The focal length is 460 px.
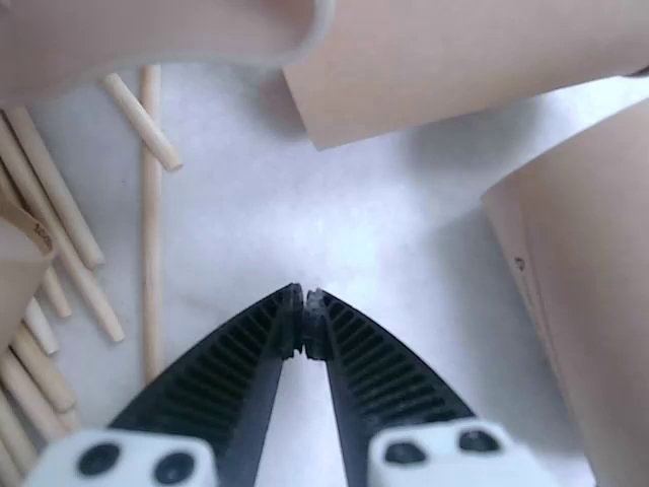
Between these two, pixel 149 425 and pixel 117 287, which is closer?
pixel 149 425

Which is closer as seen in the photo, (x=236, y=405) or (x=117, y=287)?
(x=236, y=405)

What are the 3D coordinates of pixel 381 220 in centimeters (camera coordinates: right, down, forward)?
(2.3, -0.6, 16.6)

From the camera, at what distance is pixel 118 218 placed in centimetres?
15.7

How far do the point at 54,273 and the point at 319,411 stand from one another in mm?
100

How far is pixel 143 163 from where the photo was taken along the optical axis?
0.517 feet

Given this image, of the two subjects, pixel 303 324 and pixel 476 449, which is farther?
pixel 303 324

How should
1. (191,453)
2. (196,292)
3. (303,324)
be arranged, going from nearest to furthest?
(191,453) → (303,324) → (196,292)

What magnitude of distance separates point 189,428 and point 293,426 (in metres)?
0.082

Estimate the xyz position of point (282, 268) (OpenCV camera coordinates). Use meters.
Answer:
(-0.013, 0.011, 0.162)

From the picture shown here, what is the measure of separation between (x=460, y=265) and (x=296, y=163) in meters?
0.070

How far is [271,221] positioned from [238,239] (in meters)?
0.013

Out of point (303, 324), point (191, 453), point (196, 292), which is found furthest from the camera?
point (196, 292)

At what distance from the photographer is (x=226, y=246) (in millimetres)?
161

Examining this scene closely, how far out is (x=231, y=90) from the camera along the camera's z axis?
0.164 meters

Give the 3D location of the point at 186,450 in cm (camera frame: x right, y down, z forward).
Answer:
(-2.1, 3.4, 7.4)

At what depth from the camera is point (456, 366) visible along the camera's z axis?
0.166m

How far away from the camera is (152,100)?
0.514 ft

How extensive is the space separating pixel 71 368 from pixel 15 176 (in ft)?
0.214

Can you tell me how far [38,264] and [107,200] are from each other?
0.109 feet

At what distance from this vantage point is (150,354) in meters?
0.153

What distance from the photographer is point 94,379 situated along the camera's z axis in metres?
0.153

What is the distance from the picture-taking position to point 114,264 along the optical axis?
6.12 inches
